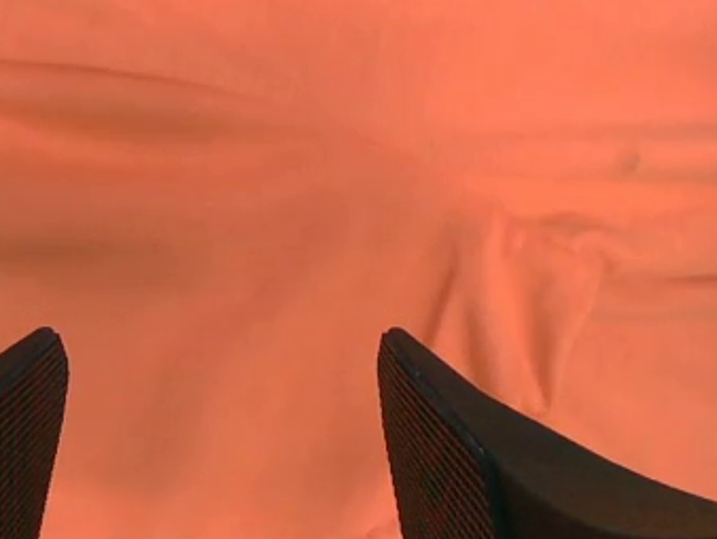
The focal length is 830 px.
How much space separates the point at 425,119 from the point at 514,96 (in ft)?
0.09

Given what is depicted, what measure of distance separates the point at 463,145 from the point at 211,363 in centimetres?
9.4

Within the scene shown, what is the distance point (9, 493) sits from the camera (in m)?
0.11

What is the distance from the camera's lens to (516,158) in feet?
0.80

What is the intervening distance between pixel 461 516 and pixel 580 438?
19.0 cm

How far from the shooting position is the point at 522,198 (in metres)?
0.25

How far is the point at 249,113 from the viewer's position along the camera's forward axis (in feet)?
0.71

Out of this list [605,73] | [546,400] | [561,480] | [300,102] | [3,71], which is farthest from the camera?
[546,400]

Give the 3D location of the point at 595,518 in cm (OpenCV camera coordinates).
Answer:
(1.8, 2.0, 6.9)

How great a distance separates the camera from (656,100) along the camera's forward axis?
25.2 centimetres

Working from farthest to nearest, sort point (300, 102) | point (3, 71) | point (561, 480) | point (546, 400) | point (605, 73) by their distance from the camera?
point (546, 400) → point (605, 73) → point (300, 102) → point (3, 71) → point (561, 480)

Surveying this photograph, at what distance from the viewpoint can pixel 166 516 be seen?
23.9 cm

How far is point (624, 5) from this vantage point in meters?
0.24

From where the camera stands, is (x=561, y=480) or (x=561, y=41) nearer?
(x=561, y=480)

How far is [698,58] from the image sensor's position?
0.828ft

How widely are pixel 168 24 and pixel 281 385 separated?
0.343 feet

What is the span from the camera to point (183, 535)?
0.24m

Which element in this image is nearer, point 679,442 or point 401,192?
point 401,192

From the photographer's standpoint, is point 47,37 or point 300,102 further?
point 300,102

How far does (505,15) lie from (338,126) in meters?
0.06

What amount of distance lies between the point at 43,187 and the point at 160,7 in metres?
0.06

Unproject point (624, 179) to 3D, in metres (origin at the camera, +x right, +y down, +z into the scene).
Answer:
(0.078, -0.027, 0.255)

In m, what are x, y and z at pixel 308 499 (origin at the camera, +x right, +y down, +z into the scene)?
(-0.015, 0.069, 0.251)
